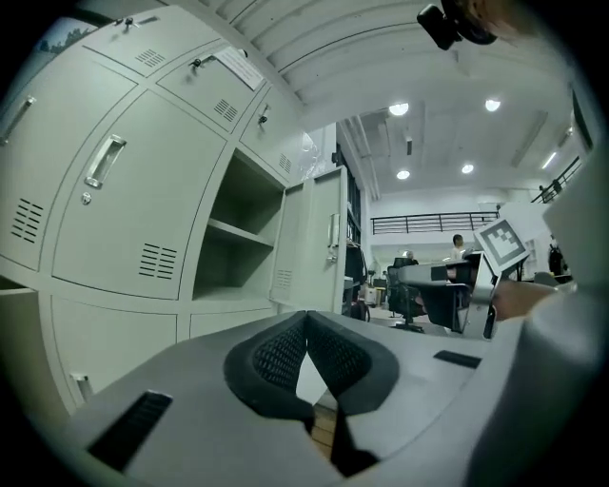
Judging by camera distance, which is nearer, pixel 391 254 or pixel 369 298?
pixel 369 298

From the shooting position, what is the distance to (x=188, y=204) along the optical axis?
26.6 centimetres

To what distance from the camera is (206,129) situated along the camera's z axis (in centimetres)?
27.7

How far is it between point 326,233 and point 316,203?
117 mm

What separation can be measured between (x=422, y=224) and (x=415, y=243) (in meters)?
0.917

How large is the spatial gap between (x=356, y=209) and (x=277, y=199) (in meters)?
5.229

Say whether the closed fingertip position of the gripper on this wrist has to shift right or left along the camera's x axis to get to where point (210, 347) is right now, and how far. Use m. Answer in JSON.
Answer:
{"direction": "left", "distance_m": 0.055}

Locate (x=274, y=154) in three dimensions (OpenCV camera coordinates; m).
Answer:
(-0.116, -0.339, 0.500)

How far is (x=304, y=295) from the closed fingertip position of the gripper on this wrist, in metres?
0.291

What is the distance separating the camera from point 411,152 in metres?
3.956

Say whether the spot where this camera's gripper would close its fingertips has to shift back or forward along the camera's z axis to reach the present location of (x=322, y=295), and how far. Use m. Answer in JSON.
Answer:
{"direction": "forward", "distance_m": 0.244}

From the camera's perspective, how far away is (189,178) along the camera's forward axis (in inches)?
10.34

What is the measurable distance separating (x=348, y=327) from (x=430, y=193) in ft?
26.173

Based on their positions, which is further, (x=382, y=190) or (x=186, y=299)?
(x=382, y=190)

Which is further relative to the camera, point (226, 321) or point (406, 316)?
point (406, 316)

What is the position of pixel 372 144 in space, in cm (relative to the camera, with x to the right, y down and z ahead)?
(239.7, -348.2, 424.2)

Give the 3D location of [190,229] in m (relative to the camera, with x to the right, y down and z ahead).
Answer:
(-0.253, -0.028, 0.271)

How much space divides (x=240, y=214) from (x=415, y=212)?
713.0cm

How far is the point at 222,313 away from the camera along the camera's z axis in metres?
0.318

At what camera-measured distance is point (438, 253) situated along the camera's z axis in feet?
15.215

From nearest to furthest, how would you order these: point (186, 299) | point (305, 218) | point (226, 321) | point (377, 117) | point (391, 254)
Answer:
point (186, 299) < point (226, 321) < point (305, 218) < point (377, 117) < point (391, 254)

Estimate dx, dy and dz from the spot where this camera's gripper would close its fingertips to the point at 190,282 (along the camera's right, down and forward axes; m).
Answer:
(-0.260, 0.037, 0.154)

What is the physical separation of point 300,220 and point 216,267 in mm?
511

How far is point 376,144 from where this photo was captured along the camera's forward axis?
165.08 inches

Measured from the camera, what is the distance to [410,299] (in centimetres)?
162.2

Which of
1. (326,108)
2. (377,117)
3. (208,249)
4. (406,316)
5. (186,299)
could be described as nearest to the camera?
(186,299)

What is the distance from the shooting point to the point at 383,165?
501.9 centimetres
